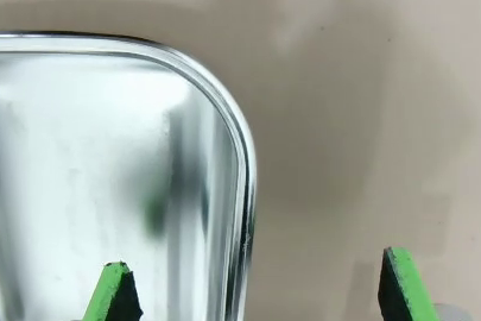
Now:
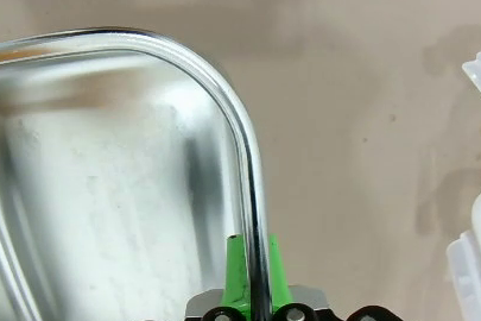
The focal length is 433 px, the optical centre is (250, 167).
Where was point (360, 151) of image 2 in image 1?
out of view
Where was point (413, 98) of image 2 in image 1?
out of view
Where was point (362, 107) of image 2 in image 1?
[479, 314]
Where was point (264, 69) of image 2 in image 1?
[353, 267]
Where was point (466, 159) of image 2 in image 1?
out of view
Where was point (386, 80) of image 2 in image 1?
out of view
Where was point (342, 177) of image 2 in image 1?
out of view
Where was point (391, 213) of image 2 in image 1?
out of view
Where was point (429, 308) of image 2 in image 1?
out of view
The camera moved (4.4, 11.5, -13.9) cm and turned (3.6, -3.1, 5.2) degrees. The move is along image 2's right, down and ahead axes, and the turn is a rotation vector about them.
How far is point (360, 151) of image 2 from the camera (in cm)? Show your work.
Same point in image 1: out of view, so can't triangulate
Depth ≈ 31.9 cm
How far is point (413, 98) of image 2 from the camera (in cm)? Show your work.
Same point in image 1: out of view, so can't triangulate
Depth ≈ 30.5 cm
